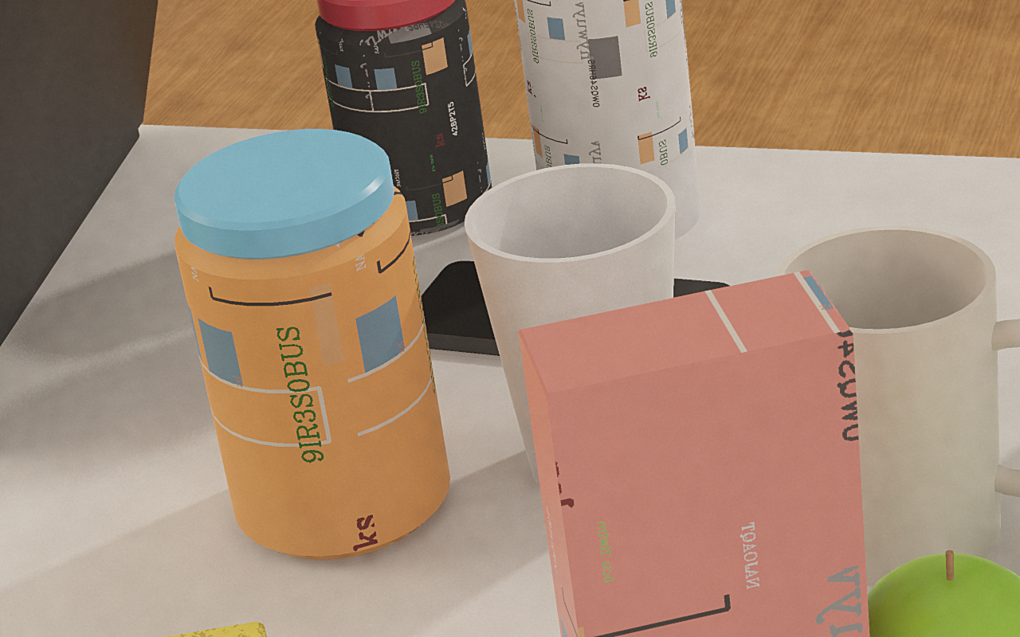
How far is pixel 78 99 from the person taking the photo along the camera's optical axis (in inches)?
42.71

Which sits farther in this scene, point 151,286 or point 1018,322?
point 151,286

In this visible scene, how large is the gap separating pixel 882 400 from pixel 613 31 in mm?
287

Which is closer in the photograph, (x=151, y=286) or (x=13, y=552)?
(x=13, y=552)

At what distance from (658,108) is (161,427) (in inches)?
10.46

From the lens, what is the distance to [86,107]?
110.5 centimetres

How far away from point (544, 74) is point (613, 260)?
22.4cm

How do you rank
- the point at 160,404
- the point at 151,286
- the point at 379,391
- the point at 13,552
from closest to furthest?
the point at 379,391 → the point at 13,552 → the point at 160,404 → the point at 151,286

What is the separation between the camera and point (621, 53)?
101.0 centimetres

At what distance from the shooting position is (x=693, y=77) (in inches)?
119.76

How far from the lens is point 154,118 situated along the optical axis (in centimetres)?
314.5

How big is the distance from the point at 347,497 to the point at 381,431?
2.9 centimetres

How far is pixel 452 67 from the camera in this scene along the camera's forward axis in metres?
1.065

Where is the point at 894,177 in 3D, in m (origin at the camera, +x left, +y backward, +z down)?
(-0.185, -1.093, -0.068)

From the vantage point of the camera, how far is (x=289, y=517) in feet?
2.821

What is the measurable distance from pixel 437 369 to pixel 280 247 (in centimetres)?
19.8

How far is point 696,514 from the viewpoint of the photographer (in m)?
0.662

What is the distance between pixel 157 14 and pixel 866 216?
2.565 metres

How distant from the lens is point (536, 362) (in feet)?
2.129

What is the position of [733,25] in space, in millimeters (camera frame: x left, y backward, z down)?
(-313, -3178, -410)

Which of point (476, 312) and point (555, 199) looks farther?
point (476, 312)

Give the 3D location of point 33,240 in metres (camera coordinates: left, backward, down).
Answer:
(0.224, -1.068, -0.037)

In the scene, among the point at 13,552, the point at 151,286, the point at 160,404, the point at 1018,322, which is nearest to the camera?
the point at 1018,322
